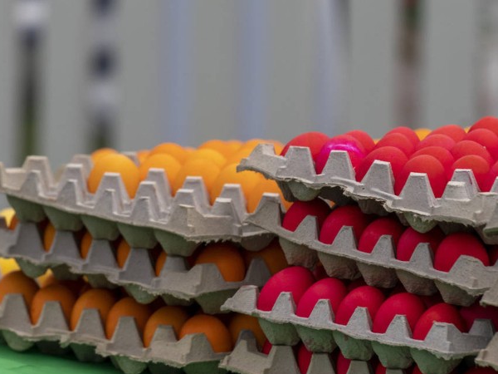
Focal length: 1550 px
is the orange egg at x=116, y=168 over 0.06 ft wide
yes
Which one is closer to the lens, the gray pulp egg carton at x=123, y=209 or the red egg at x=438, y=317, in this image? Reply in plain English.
The red egg is nearer.
